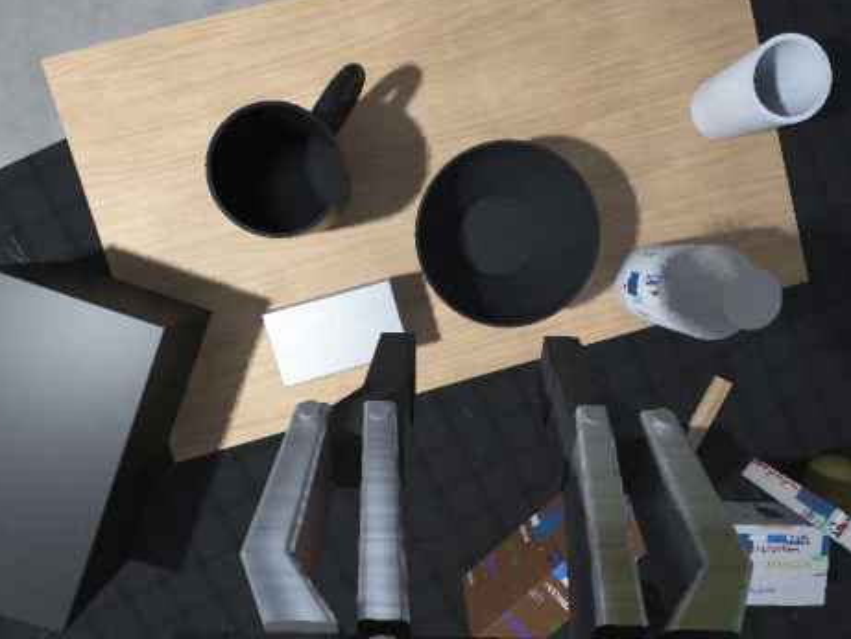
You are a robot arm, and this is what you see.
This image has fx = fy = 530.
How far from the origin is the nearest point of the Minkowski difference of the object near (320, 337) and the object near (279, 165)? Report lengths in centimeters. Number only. 3.8
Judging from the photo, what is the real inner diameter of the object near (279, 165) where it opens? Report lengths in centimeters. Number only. 6.6
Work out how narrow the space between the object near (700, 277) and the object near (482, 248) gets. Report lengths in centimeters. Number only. 3.2
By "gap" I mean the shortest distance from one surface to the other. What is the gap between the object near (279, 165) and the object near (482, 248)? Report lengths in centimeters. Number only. 4.2
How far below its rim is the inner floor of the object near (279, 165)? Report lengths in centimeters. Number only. 6.2
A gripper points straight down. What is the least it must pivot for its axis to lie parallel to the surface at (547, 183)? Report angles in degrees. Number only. 37
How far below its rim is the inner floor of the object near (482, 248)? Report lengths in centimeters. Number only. 4.0
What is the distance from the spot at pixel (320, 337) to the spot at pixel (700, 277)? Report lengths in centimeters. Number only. 21.6
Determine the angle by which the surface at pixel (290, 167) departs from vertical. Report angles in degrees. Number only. 90
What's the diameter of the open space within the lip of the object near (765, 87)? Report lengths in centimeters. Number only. 4.2
